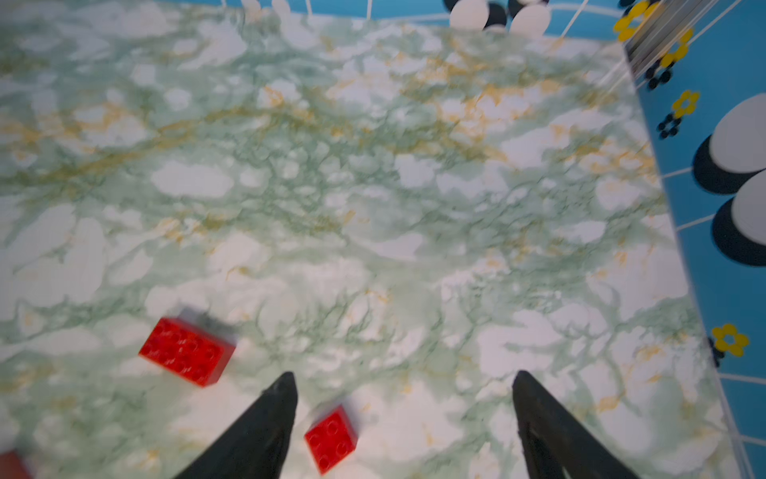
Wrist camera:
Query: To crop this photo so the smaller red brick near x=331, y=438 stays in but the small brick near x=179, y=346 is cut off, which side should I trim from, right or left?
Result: Left
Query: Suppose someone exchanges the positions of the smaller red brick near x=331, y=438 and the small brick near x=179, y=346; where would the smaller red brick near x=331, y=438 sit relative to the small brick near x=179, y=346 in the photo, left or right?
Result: Left
